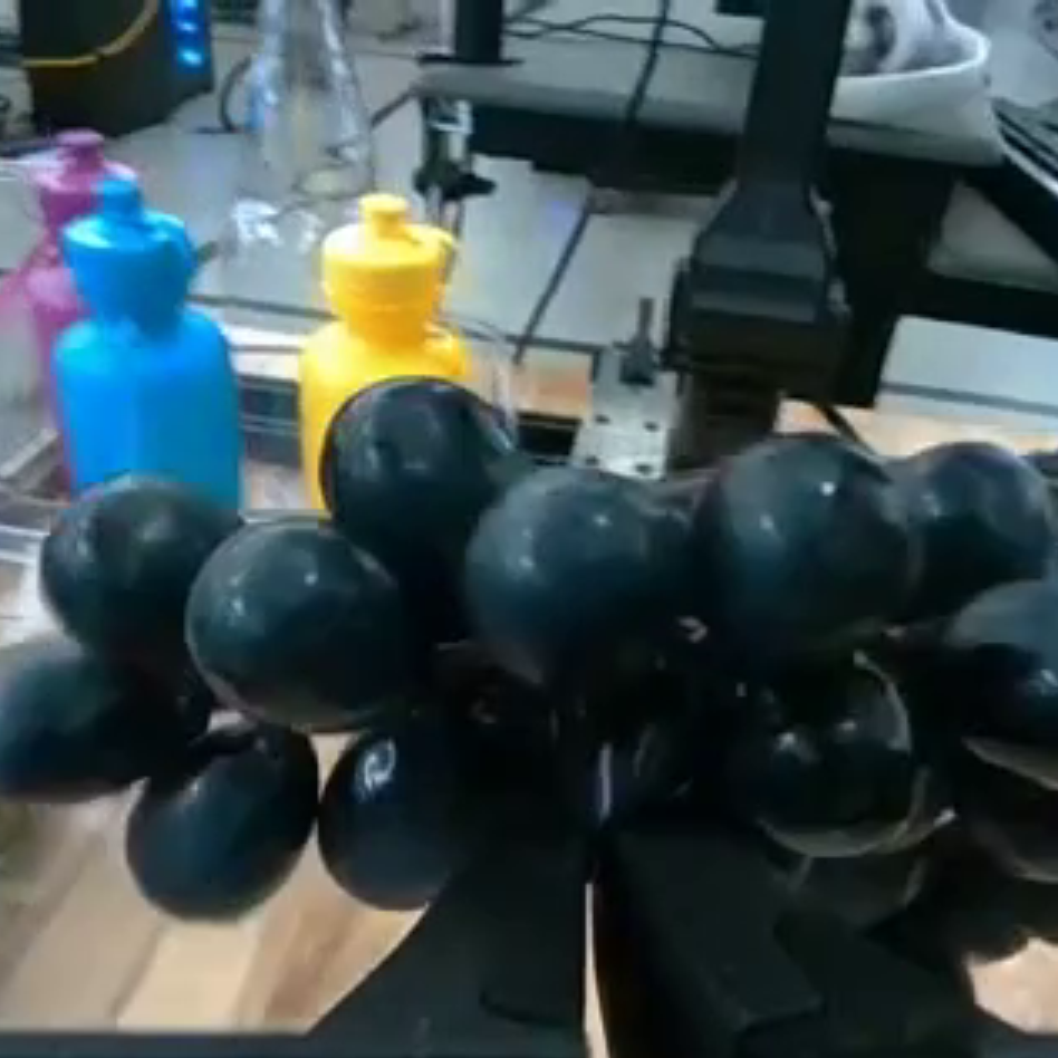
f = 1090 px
In this picture, how far from the camera is the dark round fruit at (303,647), in centimetres? Digits only. 10.6
The dark round fruit at (303,647): how wide, in centimetres? Digits only. 2.1
